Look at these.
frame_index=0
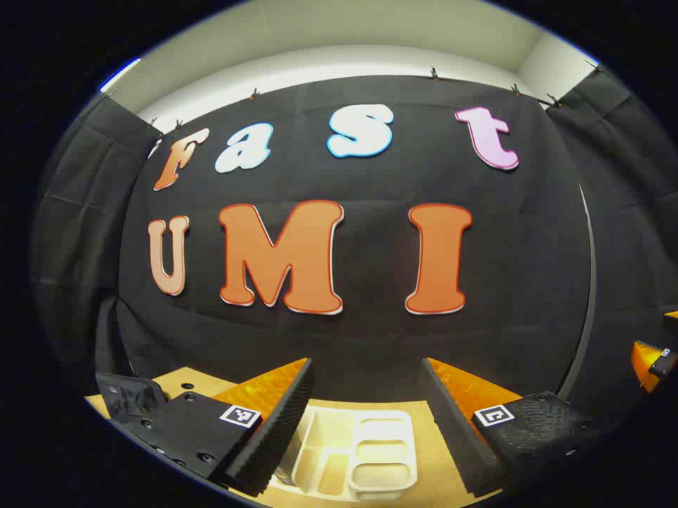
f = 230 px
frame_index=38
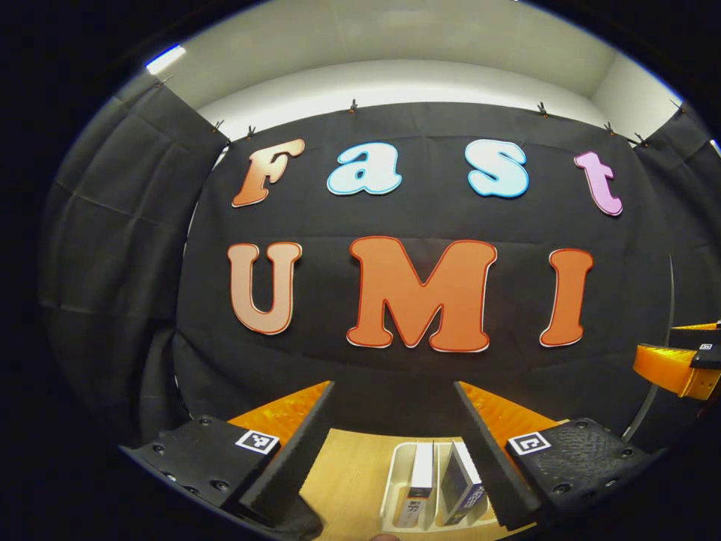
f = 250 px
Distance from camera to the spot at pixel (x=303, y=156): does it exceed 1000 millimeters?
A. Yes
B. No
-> B
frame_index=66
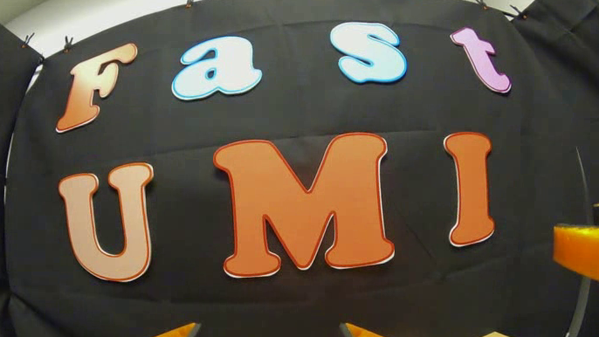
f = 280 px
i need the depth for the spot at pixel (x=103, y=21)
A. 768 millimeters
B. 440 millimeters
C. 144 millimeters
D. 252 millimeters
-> A
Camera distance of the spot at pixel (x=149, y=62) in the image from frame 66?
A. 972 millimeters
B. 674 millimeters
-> B
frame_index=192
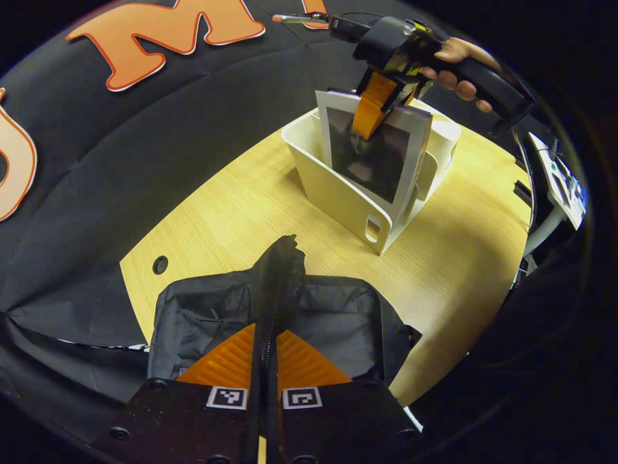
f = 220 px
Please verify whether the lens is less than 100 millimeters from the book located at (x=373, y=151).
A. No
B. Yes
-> A
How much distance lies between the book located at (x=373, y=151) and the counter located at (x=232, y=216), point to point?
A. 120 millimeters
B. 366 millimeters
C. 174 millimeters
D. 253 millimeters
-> B
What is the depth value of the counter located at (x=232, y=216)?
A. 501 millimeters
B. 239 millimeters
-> A
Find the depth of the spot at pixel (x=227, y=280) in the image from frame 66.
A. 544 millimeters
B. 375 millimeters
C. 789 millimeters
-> A
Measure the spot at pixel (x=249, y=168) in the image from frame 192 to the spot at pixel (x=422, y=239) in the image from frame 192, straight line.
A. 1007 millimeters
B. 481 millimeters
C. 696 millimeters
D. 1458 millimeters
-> B
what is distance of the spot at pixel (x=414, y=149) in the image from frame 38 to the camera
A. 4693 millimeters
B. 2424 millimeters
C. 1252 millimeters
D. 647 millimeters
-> D
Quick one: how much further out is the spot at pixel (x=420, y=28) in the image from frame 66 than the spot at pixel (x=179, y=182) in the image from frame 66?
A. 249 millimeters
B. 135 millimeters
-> B
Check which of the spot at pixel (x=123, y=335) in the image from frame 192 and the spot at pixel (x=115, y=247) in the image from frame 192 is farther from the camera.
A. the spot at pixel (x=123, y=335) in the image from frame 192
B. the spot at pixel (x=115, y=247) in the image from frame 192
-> A
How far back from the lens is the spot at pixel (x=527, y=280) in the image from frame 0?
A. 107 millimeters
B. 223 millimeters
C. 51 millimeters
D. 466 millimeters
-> D
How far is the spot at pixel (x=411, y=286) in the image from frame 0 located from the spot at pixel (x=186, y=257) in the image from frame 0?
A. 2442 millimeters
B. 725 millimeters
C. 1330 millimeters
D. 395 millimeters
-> B
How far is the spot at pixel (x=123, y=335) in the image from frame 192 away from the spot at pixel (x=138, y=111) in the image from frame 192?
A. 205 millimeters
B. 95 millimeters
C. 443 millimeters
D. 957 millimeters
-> D
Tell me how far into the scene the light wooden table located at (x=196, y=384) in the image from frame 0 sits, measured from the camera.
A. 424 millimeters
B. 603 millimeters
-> B
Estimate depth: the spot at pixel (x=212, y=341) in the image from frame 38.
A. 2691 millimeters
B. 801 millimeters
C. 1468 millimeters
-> B
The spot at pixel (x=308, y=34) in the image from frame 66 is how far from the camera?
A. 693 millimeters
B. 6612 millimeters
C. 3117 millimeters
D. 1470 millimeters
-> A
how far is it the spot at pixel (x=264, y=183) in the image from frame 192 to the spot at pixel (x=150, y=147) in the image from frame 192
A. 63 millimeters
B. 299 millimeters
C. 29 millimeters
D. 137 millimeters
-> B
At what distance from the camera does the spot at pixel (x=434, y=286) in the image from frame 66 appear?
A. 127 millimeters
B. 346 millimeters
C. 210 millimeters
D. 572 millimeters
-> D
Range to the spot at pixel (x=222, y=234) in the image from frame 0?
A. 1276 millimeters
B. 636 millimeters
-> B
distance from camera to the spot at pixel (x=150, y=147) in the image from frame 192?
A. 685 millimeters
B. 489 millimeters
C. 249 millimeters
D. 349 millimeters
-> D
